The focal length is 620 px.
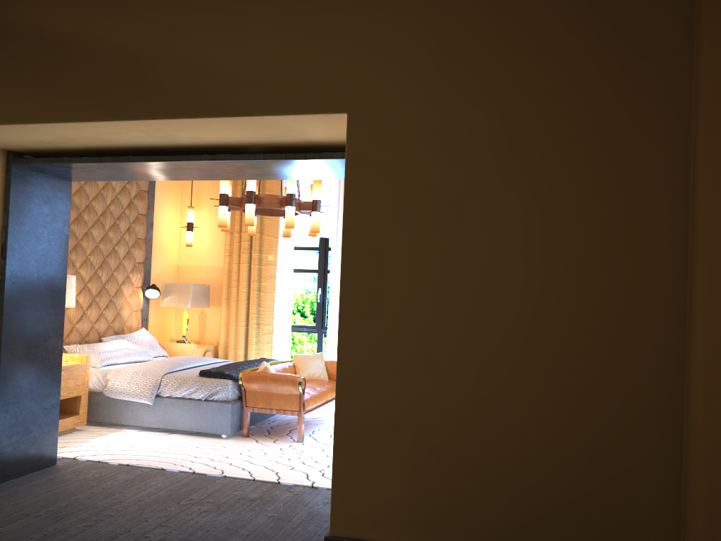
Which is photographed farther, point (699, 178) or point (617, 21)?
point (617, 21)

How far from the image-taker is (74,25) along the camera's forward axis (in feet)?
11.1

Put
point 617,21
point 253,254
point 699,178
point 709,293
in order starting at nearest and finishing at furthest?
point 709,293 → point 699,178 → point 617,21 → point 253,254

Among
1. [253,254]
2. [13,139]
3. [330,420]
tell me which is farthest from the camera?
[253,254]

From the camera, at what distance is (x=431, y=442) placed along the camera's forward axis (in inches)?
112

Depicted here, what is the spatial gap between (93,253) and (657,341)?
230 inches

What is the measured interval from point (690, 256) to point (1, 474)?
4.27m

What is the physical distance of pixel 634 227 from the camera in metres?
2.67

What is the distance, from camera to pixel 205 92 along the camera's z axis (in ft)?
10.4

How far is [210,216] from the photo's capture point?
8.44 metres

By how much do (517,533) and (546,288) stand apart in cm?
108

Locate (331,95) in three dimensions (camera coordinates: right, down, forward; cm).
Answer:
(-14, -91, 302)

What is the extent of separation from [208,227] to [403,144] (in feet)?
19.6

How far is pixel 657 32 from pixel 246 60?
1.90 m

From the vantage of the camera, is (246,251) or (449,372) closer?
(449,372)

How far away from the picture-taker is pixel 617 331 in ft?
8.75

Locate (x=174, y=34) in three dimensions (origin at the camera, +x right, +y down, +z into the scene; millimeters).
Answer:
(-962, -1289, 3237)

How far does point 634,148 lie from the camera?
268 centimetres

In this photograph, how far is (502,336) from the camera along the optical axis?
110 inches

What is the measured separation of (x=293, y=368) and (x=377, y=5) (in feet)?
14.8

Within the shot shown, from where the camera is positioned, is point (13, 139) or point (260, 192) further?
point (260, 192)

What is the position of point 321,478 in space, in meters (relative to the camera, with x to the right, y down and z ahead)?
(-0.28, 1.41, 4.51)

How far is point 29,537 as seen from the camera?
10.7 feet
